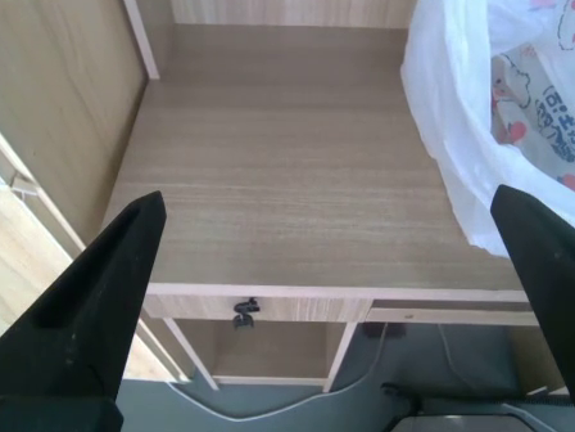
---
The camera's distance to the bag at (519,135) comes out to 0.523 m.
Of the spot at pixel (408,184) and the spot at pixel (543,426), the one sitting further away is the spot at pixel (543,426).
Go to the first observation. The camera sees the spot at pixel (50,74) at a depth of 0.401 m.
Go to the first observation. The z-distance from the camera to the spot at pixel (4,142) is 0.346 m.
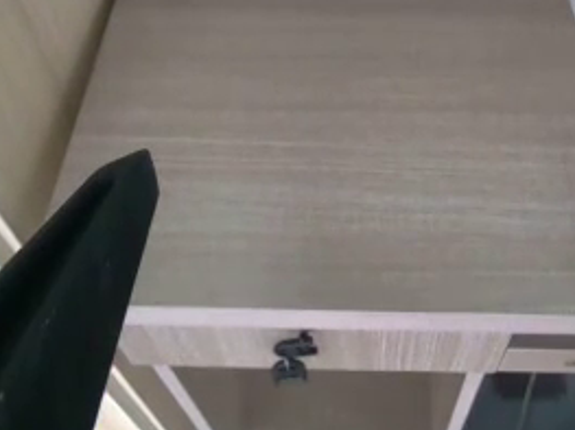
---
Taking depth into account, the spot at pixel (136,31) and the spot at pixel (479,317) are 0.345 m apart.
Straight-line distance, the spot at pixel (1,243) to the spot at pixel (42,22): 0.152 m.
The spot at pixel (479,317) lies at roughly 0.432 m from the camera.
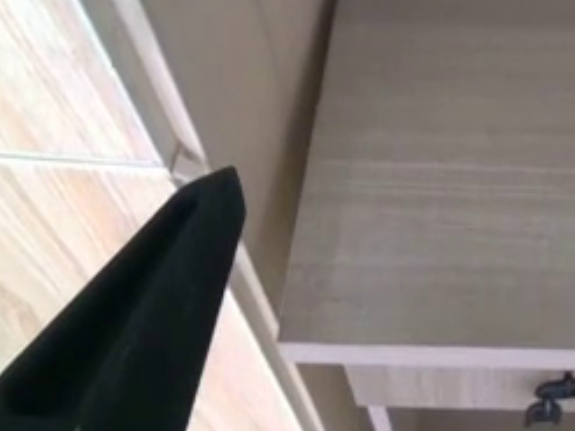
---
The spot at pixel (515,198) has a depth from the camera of 0.474 m.
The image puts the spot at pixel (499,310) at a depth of 0.433 m.
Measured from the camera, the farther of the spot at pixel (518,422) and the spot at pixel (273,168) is the spot at pixel (518,422).
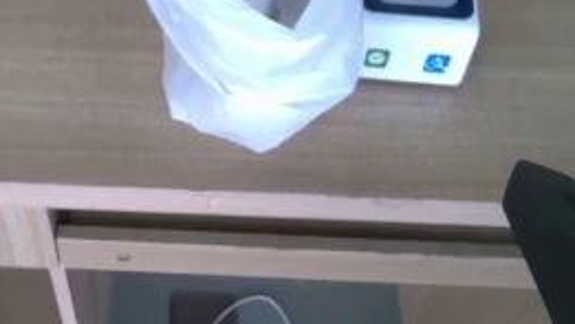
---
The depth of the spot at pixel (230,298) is 1.224 m.
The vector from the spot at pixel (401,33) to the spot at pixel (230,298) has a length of 0.755 m.
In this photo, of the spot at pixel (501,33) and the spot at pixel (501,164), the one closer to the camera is the spot at pixel (501,164).
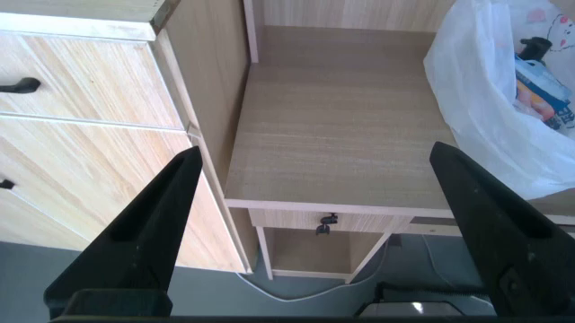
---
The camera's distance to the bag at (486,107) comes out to 0.427 m.
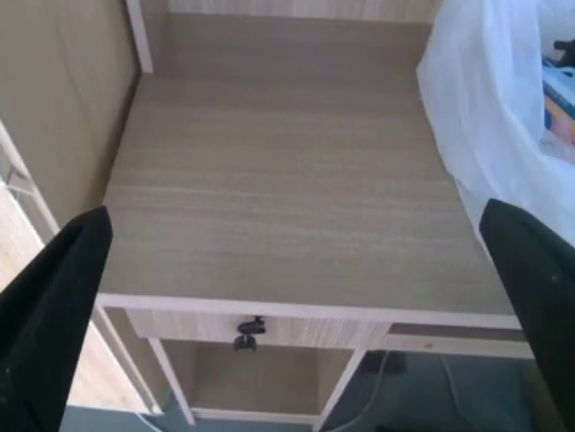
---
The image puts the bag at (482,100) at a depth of 0.469 m.
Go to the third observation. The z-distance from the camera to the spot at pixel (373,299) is 0.452 m.
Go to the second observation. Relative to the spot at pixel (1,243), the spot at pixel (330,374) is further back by 0.520 m.
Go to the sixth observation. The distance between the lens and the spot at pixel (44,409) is 0.087 m.
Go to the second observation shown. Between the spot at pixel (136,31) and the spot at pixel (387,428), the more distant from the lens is the spot at pixel (387,428).
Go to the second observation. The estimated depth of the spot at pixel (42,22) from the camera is 0.512 m.
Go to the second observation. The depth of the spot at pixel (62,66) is 0.545 m.
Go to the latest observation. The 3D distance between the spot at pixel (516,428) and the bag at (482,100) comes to 0.900 m.
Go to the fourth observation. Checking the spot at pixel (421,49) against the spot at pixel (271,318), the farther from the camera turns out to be the spot at pixel (271,318).
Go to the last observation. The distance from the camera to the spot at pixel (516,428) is 1.086 m.
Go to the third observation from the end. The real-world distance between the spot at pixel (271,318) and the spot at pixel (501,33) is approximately 0.695 m.
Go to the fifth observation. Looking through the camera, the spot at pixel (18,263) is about 1.084 m away.
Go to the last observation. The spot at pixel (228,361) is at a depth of 0.990 m.
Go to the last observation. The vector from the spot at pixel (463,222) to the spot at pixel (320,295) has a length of 0.183 m.
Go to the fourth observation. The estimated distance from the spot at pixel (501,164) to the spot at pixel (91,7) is 0.338 m.
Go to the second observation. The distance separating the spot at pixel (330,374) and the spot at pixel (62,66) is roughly 0.620 m.
